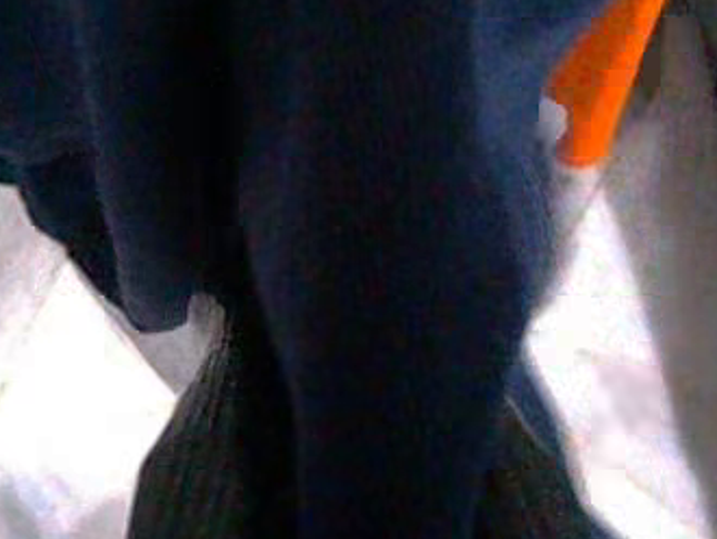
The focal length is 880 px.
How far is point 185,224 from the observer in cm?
8.1

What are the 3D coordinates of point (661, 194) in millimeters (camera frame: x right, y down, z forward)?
(271, -68, 841)

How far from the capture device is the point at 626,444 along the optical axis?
2.448ft

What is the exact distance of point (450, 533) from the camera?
0.062 m

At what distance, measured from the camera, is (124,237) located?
0.087 m

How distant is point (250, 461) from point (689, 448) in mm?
748

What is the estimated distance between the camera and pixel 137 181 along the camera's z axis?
78mm

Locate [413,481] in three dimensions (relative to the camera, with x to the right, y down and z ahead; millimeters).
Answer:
(3, 14, 60)

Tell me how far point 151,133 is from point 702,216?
0.825 meters

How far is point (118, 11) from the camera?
0.220ft

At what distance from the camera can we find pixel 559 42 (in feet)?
0.252

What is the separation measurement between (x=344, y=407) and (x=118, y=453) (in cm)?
68.0

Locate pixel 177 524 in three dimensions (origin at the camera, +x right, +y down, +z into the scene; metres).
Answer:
(-0.013, 0.018, 0.060)

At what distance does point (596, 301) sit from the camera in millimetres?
793

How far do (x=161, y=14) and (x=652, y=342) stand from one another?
0.764 m

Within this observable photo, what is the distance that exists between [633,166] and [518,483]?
827mm

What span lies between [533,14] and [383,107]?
0.86 inches

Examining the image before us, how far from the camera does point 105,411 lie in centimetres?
71.0
